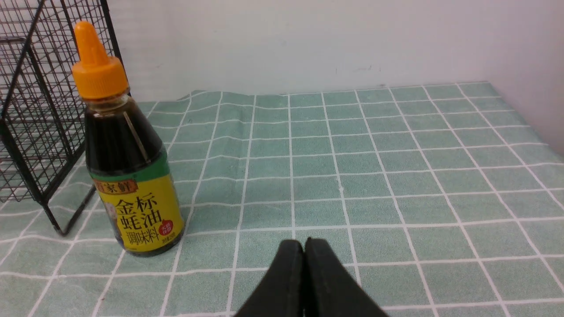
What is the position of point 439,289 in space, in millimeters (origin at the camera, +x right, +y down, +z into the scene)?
(113, 91, 288)

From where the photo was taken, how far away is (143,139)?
277 mm

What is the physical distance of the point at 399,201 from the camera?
36.5 cm

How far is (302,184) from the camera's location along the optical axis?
1.278 feet

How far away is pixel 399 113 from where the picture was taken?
495 millimetres

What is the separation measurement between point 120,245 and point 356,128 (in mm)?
283

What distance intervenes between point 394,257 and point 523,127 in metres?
0.266

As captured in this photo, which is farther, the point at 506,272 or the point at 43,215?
the point at 43,215

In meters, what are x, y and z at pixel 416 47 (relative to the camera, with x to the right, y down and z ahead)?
(0.178, -0.153, 0.533)

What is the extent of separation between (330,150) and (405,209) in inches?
4.38

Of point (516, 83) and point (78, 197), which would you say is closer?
point (78, 197)

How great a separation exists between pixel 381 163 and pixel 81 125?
1.184 ft

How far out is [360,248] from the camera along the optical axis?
1.054 ft

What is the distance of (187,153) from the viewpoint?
0.440 metres

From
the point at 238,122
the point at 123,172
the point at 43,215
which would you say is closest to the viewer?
the point at 123,172

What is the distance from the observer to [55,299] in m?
0.294

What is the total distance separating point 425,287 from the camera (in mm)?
290

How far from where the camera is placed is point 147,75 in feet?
1.791

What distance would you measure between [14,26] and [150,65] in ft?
0.562

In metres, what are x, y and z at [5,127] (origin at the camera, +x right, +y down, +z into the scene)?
(-0.213, -0.027, 0.308)

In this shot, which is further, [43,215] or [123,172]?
[43,215]

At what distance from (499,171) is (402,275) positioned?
0.175 metres

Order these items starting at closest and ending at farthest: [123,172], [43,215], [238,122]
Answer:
1. [123,172]
2. [43,215]
3. [238,122]
